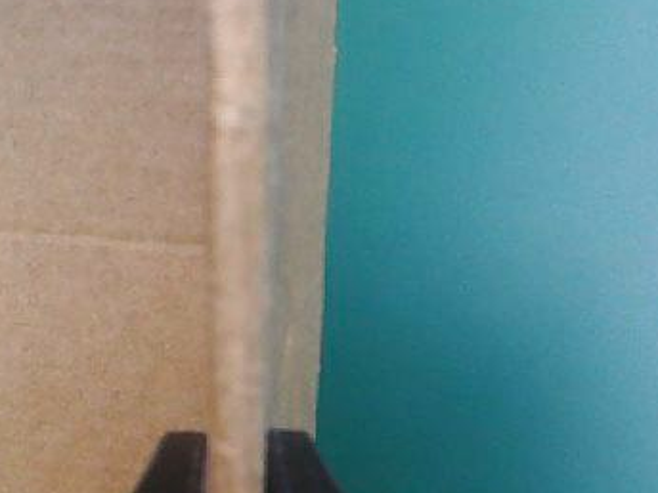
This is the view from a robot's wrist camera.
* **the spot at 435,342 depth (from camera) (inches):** 14
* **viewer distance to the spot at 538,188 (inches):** 15
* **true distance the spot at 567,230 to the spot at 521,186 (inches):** 1
